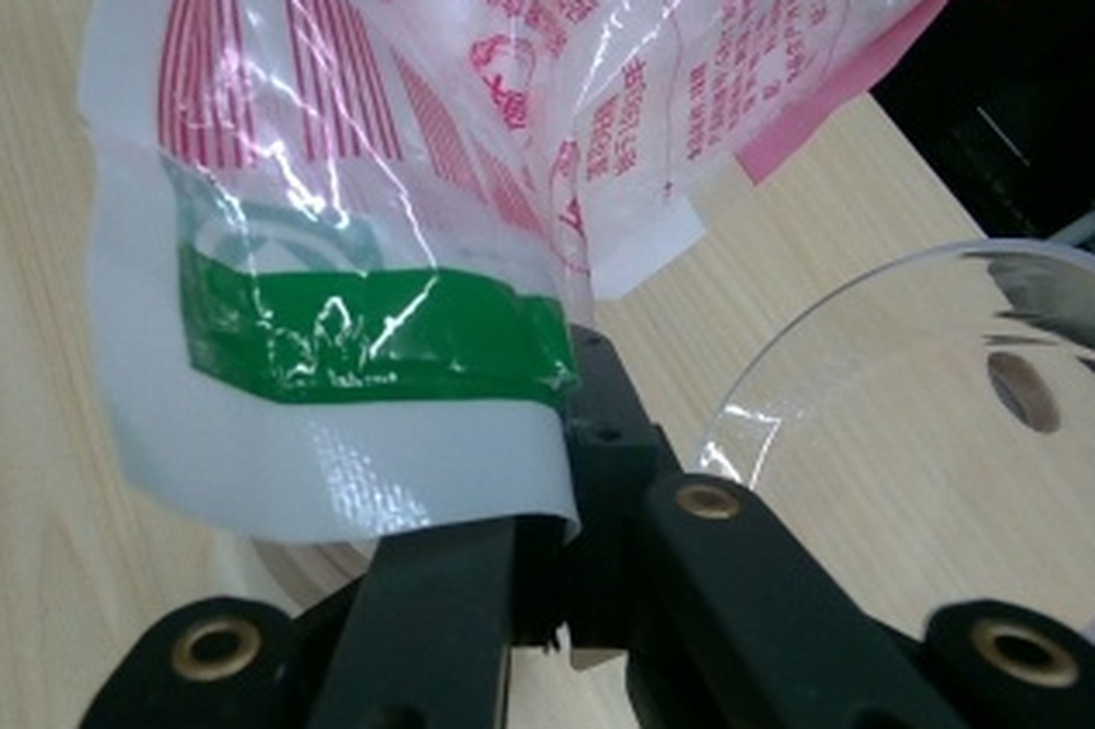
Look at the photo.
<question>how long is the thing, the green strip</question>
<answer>About 4.3 centimeters</answer>
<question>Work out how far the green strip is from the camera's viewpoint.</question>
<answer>About 7.8 centimeters</answer>
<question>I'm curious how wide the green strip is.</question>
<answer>About 1.3 centimeters</answer>
